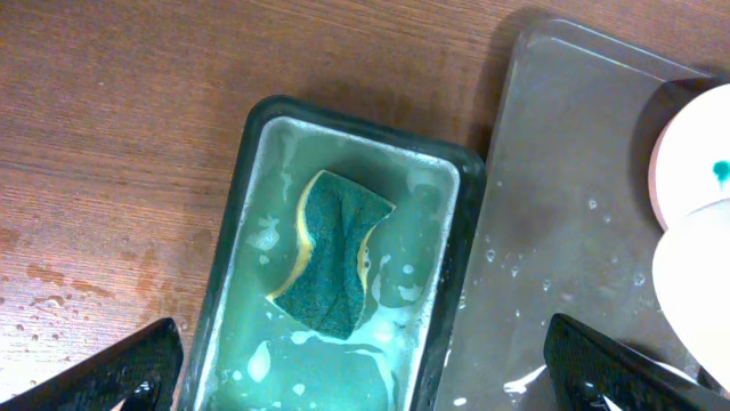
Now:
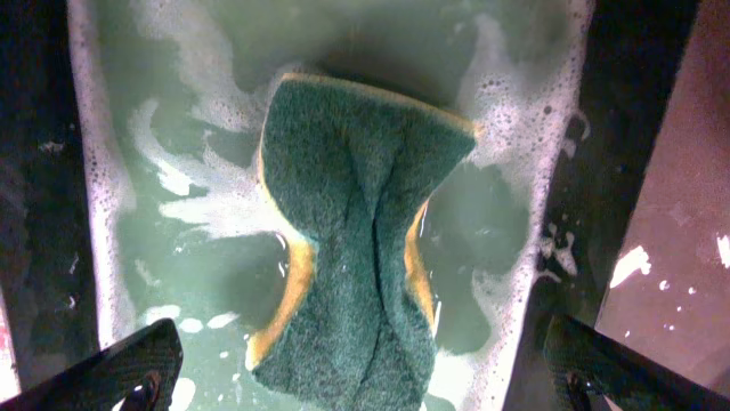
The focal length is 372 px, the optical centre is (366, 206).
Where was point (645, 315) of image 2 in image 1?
[500, 336]
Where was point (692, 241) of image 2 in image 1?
[520, 298]
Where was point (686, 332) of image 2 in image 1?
[520, 349]
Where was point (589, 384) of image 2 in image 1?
on the gripper
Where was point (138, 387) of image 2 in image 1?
on the gripper
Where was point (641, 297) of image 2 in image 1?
[498, 325]
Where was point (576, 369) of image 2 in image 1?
on the gripper
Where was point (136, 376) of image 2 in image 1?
on the gripper
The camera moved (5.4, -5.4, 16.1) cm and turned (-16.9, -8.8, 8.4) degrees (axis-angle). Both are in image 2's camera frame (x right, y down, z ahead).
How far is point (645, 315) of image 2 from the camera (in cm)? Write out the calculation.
In image 1: (500, 336)
Lens distortion: small
With the camera's turn undone = (500, 336) rotated by (16.9, 8.8, -8.4) degrees = (571, 201)
Shift in y = 201 - 315 = -114 px
Pixels from centre = 201 - 206 = -5 px
Depth = (focal length × move down - pixels from centre × move ahead) / shift = (372 × (-5.4) - (-5) × 16.1) / (-114) = (-2008.8 - (-80.5)) / (-114) = -1928.3 / (-114) = 16.9 cm
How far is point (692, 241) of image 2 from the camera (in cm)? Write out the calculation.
In image 1: (520, 298)
Lens distortion: small
With the camera's turn undone = (520, 298) rotated by (16.9, 8.8, -8.4) degrees = (593, 160)
Shift in x = 593 - 692 = -99 px
Pixels from centre = 593 - 366 = 227 px
Depth = (focal length × move right - pixels from centre × move ahead) / shift = (372 × 5.4 - 227 × 16.1) / (-99) = (2008.8 - 3654.7) / (-99) = -1645.9 / (-99) = 16.6 cm
